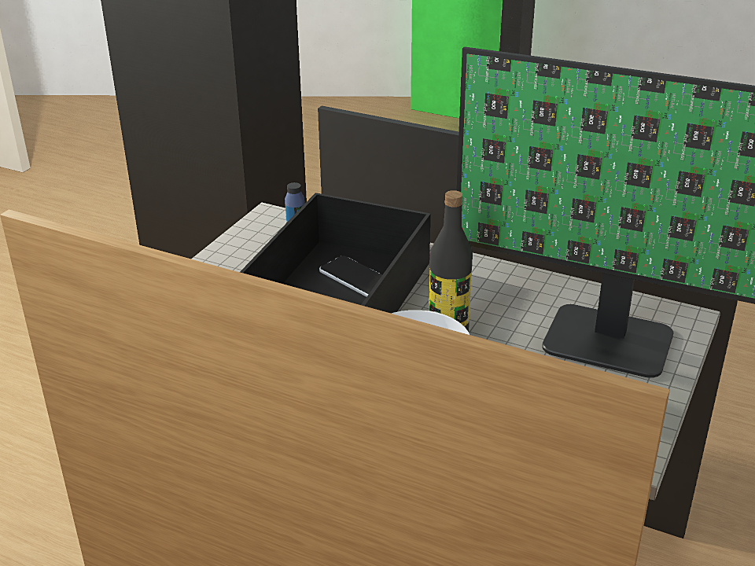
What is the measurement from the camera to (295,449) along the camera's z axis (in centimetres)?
157.3

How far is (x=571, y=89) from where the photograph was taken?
1643 millimetres

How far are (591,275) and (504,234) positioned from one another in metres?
0.629

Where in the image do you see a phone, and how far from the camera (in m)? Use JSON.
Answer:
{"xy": [351, 274], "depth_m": 2.052}

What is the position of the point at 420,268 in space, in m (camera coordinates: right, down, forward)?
(0.088, -0.030, 2.051)

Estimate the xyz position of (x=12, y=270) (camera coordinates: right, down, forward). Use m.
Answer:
(-1.409, -0.047, 3.841)

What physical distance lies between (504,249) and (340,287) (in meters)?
0.365

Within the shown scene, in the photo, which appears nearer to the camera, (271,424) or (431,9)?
(271,424)

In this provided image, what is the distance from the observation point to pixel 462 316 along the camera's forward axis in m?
1.827

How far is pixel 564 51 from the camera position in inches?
202.03

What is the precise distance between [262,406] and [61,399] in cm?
45.9

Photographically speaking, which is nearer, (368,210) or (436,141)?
(368,210)

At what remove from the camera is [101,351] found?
167.4 centimetres

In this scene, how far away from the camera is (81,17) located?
5.107 meters

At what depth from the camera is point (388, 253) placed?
6.979ft

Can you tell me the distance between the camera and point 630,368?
1.783m

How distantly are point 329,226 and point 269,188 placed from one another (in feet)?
3.702

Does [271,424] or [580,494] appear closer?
[580,494]
